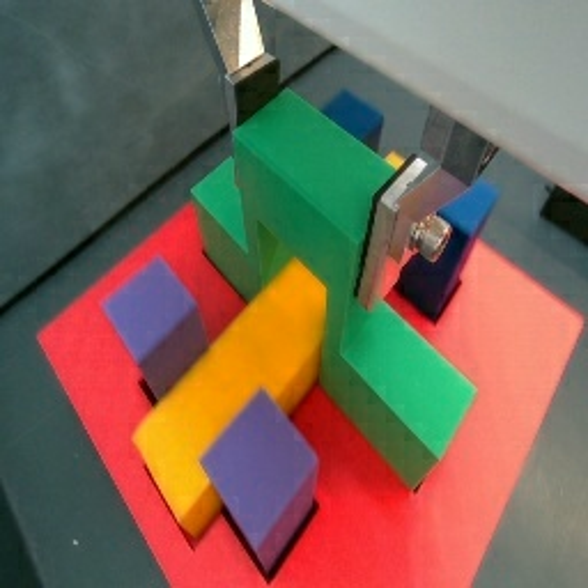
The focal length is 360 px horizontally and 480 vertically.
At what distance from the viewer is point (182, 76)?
346 mm

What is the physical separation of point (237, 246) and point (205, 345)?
4.1 cm

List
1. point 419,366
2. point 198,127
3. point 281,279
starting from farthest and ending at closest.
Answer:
point 198,127, point 281,279, point 419,366

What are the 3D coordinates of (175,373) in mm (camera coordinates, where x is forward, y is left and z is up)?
(165, 51, -26)

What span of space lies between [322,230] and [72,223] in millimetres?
269

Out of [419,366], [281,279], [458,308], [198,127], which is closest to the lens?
[419,366]

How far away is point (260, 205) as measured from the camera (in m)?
0.144

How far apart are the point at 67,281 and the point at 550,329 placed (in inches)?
13.68

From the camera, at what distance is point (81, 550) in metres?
0.209

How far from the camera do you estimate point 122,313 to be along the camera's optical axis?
150mm

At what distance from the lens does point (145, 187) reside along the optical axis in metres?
0.334

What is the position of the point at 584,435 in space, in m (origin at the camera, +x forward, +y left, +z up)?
(0.232, -0.194, -0.068)

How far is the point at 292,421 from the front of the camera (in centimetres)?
18.7

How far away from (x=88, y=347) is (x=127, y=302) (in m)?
0.074

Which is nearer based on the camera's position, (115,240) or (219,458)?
(219,458)

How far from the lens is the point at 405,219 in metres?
0.101

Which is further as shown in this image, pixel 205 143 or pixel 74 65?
pixel 205 143

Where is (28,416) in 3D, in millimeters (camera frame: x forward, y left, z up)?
(246, 178, -62)

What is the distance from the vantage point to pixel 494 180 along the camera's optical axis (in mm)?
339

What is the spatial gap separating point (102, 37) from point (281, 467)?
0.323m

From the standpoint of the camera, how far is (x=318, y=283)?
7.45 inches

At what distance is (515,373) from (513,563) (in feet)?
0.271

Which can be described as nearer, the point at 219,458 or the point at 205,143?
the point at 219,458
